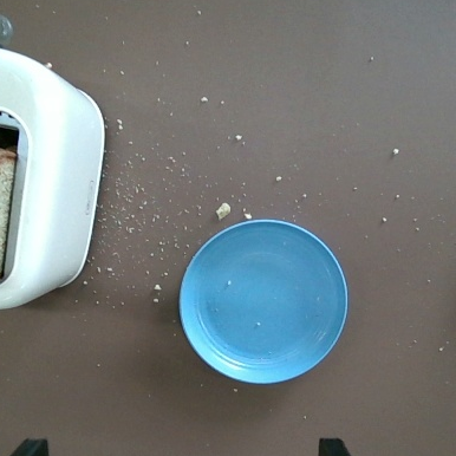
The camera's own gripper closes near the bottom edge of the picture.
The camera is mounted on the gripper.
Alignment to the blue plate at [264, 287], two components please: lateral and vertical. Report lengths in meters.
Aligning the claw with the blue plate in the tool frame takes 0.069 m to the right and 0.014 m up.
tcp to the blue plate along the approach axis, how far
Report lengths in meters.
Projected onto the approach axis, the distance from the fingertips to the blue plate comes to 0.391 m.
